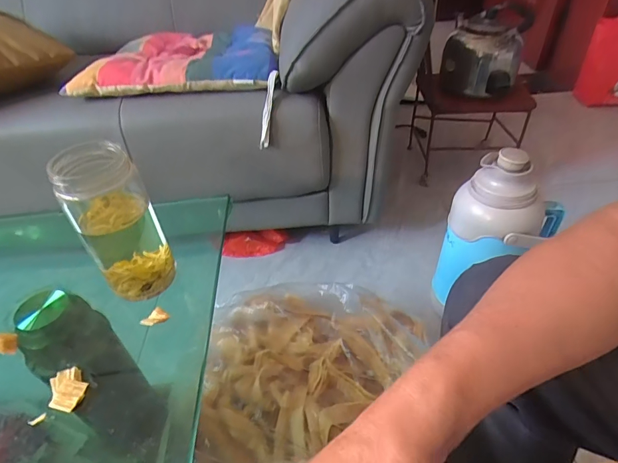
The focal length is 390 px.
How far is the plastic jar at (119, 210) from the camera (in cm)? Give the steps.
Edges: (75, 144), (151, 298)
Physical size ~ 16.2 cm
Size in pixels = sqrt((151 - 75)**2 + (298 - 144)**2) = 172 px
Depth = focal length * physical size / size in pixels = 390 * 16.2 / 172 = 36.7 cm
